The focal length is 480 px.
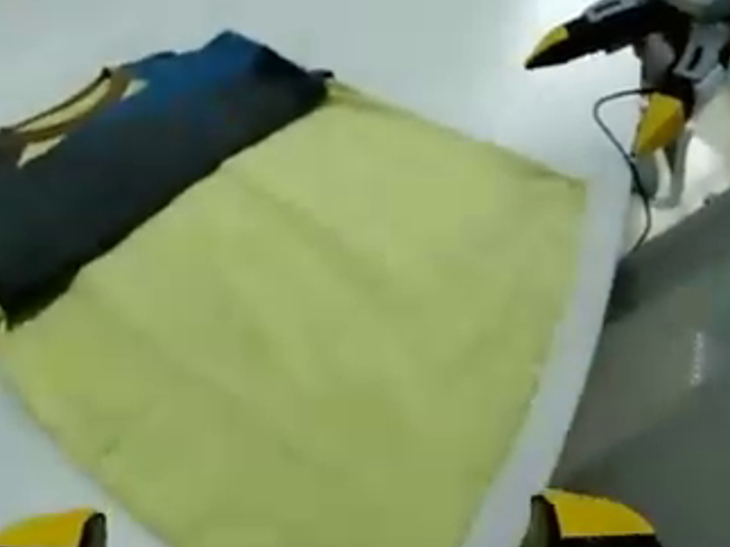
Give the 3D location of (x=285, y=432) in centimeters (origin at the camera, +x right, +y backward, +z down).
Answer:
(-3.4, -20.2, 7.0)

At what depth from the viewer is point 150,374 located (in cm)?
20.7

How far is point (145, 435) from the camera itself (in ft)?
0.616

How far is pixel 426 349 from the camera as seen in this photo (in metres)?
0.243

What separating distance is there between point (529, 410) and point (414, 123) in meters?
0.251

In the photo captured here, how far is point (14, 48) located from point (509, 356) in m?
0.639

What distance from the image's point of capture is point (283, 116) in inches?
14.09

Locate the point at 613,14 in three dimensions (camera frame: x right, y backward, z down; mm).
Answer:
(198, -298, -200)

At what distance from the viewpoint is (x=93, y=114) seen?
336 millimetres

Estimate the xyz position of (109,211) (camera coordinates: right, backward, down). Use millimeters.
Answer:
(-158, -266, -40)

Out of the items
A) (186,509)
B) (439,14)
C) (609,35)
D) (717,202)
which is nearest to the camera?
(186,509)

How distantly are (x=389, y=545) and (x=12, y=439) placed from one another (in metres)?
0.180

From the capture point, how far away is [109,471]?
17.3cm

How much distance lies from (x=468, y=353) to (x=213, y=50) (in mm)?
374

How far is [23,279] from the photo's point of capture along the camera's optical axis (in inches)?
8.35

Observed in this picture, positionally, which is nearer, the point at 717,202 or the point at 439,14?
the point at 717,202

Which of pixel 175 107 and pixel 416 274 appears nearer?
pixel 416 274

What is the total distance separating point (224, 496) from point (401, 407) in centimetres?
9.0

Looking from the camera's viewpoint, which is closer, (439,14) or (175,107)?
(175,107)

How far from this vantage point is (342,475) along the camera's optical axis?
193 millimetres

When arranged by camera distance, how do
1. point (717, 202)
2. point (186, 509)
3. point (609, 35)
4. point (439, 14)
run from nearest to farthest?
point (186, 509) < point (717, 202) < point (609, 35) < point (439, 14)

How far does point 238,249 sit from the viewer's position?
266 millimetres

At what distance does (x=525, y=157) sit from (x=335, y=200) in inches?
6.92
